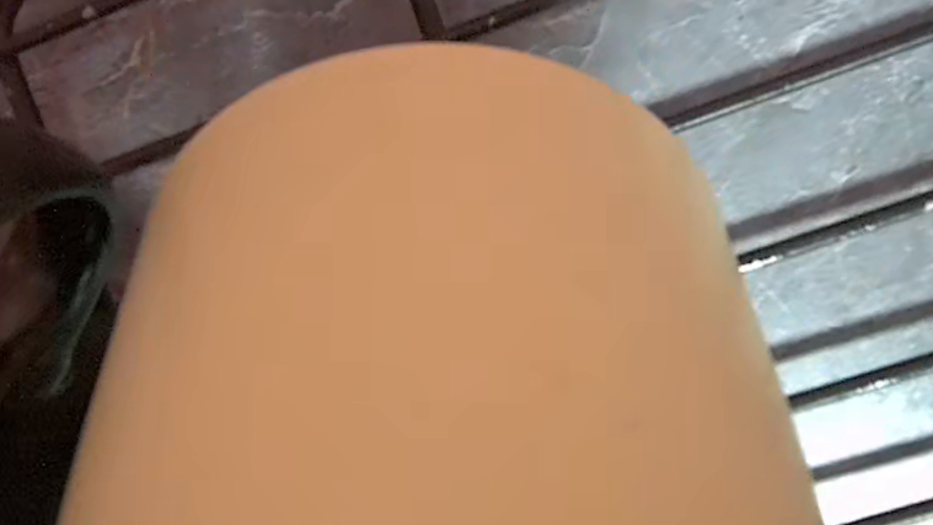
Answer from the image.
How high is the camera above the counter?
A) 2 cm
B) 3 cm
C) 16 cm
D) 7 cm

C)

